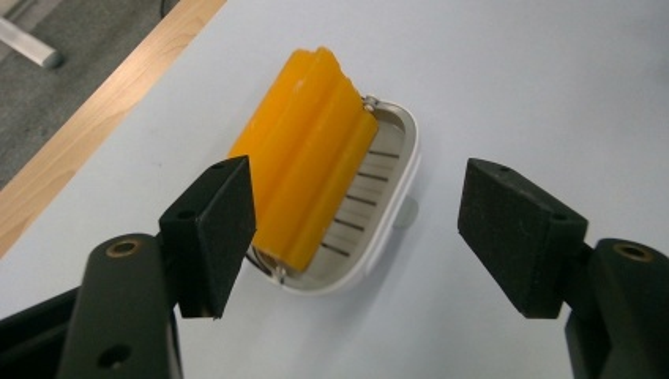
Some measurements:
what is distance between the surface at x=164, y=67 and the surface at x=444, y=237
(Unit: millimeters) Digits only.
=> 294
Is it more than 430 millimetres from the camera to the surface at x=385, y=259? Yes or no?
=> no
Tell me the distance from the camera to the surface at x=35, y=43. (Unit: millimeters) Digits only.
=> 1291
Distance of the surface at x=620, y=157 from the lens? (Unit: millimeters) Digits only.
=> 250
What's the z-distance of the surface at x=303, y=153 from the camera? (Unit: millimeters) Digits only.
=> 199
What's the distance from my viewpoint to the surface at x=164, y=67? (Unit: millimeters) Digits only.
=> 324
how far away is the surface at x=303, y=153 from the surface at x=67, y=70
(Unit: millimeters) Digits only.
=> 1530
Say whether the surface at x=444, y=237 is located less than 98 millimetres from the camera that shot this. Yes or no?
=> no
